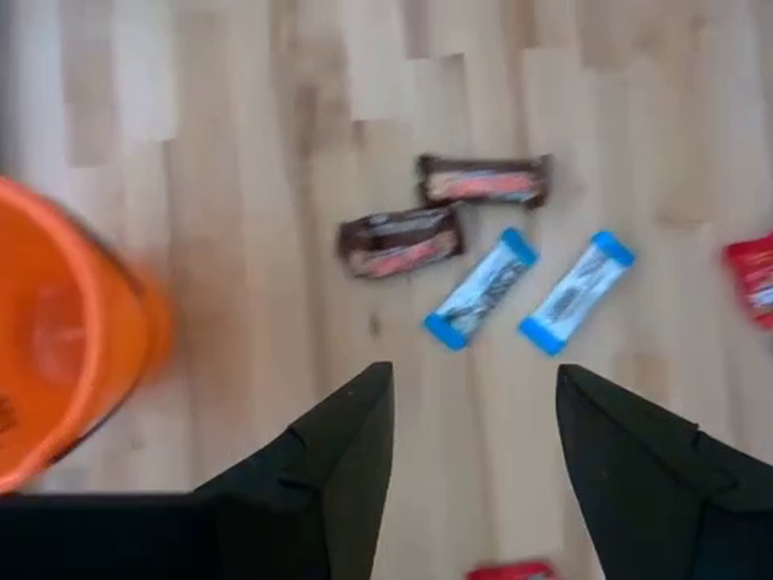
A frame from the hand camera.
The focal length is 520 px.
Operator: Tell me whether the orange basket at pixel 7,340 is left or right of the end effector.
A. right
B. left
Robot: B. left
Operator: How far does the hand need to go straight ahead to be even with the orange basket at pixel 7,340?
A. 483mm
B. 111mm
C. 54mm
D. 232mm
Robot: D. 232mm
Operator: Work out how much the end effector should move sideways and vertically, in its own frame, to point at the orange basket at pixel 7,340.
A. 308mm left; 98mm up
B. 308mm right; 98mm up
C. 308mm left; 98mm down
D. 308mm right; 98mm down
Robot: C. 308mm left; 98mm down
